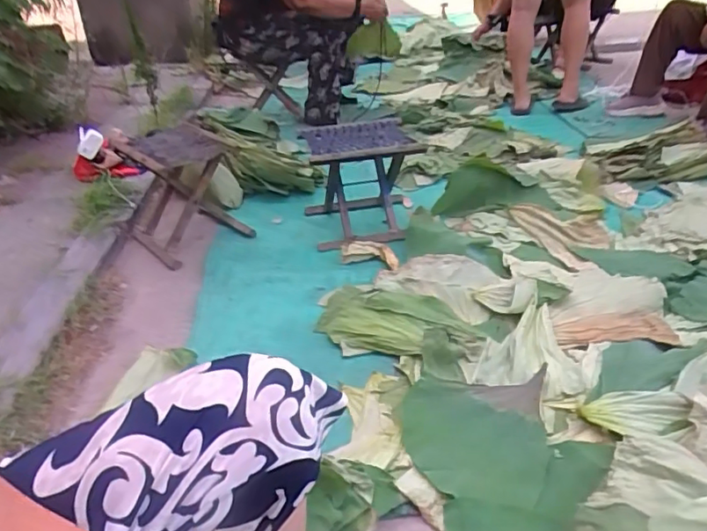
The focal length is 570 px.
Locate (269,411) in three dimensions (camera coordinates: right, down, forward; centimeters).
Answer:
(-5.9, 10.3, 40.3)

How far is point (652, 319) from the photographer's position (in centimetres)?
118.2

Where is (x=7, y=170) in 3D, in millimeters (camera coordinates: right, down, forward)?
(-1181, -326, 1950)

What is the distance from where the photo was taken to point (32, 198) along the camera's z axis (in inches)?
68.97

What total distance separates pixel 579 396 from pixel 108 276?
3.619 ft

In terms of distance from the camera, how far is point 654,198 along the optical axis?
1746 mm

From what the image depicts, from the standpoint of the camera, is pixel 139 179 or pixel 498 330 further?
pixel 139 179

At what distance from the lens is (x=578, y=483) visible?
84.8 centimetres

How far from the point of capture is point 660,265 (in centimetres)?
133.7

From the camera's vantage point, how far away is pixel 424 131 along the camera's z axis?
238.8 centimetres

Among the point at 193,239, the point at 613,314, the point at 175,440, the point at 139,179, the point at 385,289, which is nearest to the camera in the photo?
the point at 175,440

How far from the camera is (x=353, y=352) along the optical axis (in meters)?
1.211

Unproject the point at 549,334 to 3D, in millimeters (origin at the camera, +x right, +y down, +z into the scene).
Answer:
(399, 141, 1165)

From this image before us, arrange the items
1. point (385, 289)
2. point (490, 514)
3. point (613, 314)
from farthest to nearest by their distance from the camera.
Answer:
point (385, 289) → point (613, 314) → point (490, 514)

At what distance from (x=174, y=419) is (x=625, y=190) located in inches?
68.12

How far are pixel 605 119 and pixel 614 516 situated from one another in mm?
2068

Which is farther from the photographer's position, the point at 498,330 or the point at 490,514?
the point at 498,330

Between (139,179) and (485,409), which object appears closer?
(485,409)

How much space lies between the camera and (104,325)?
4.165 feet

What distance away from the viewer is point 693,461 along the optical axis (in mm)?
807

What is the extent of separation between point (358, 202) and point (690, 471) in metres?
1.175

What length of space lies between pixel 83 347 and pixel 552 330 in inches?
39.01

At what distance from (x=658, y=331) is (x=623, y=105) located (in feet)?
5.611
